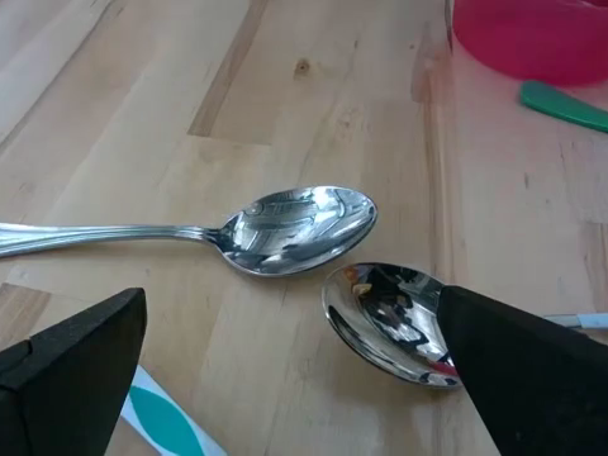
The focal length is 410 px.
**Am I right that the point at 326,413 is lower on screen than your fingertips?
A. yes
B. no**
A. yes

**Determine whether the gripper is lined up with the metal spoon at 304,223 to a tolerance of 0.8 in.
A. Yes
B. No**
A. Yes

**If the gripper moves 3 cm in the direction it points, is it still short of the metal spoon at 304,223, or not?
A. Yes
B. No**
A. Yes

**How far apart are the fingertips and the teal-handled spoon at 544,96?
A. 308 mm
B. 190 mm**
B. 190 mm

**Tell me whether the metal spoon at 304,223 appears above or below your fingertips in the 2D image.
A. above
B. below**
A. above

